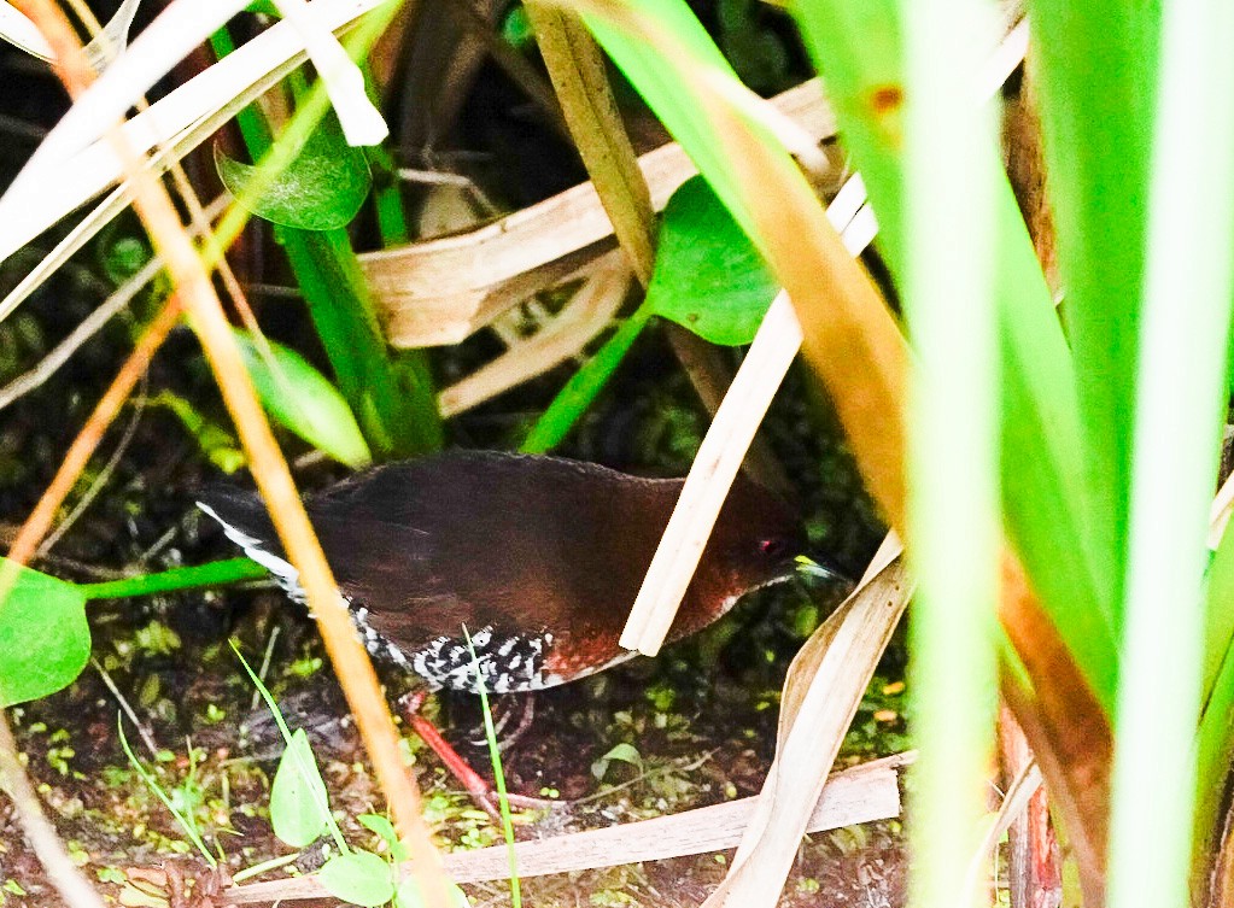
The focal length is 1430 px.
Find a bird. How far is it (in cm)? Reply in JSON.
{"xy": [508, 564], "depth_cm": 35.1}
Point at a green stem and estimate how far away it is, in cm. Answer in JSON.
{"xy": [354, 316], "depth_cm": 35.4}
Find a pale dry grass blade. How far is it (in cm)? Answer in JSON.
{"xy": [725, 451], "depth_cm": 25.5}
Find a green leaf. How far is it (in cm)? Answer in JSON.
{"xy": [708, 269], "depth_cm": 31.4}
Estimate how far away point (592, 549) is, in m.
0.362
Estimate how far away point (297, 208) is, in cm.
30.5
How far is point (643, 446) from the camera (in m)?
0.407
